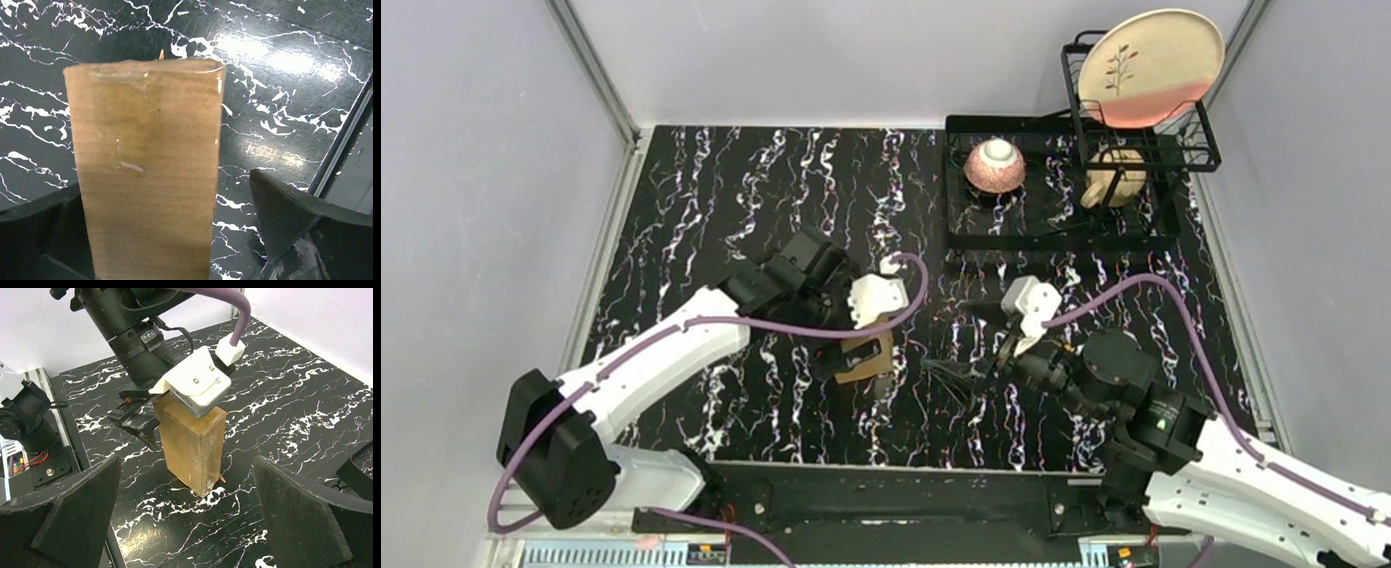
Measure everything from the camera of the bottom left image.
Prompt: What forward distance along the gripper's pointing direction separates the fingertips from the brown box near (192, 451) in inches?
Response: 4 inches

